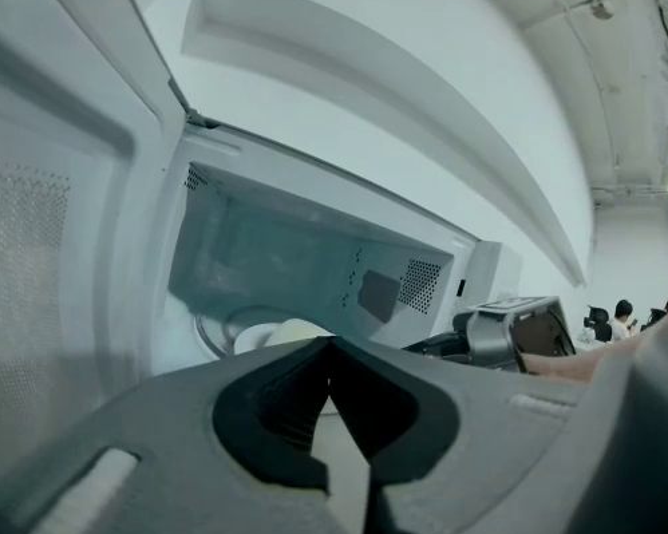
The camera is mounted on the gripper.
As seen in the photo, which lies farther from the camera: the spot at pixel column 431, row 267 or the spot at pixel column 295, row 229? the spot at pixel column 295, row 229
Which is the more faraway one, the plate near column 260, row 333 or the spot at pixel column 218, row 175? the plate near column 260, row 333
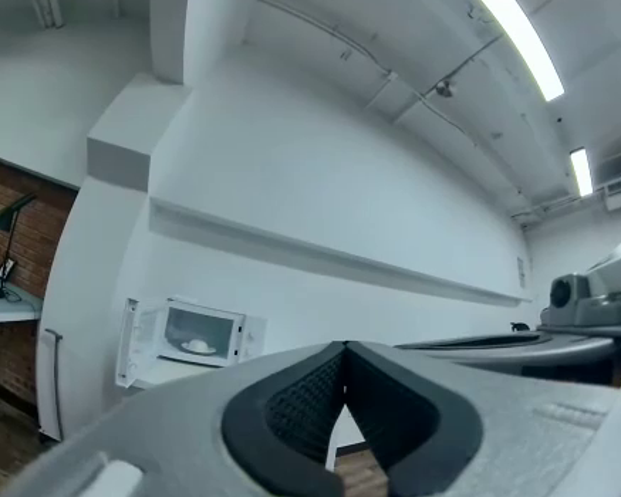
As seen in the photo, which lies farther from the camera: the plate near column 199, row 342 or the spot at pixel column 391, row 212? the spot at pixel column 391, row 212
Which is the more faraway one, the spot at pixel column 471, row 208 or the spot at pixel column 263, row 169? the spot at pixel column 471, row 208
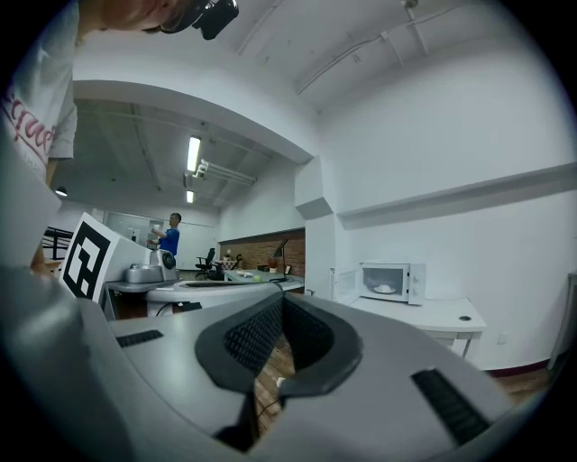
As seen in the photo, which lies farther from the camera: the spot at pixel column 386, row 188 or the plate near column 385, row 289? the spot at pixel column 386, row 188
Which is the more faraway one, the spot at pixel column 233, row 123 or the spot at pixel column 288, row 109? the spot at pixel column 288, row 109
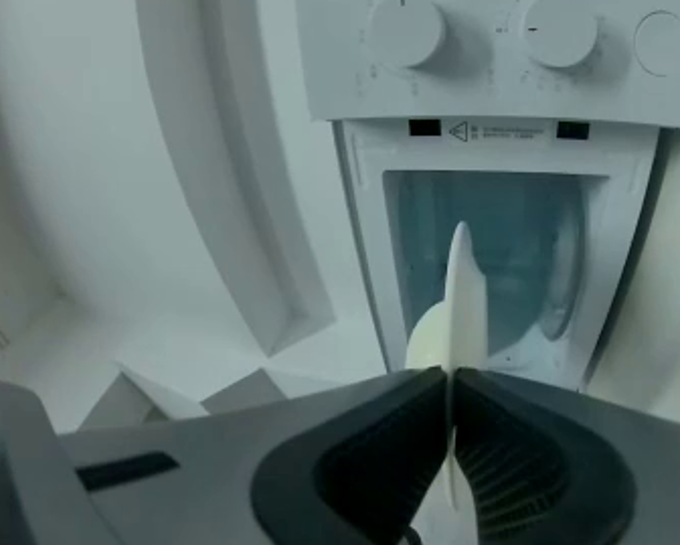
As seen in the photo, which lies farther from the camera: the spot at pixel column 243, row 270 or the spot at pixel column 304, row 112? the spot at pixel column 243, row 270
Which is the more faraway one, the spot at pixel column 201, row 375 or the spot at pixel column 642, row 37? the spot at pixel column 201, row 375
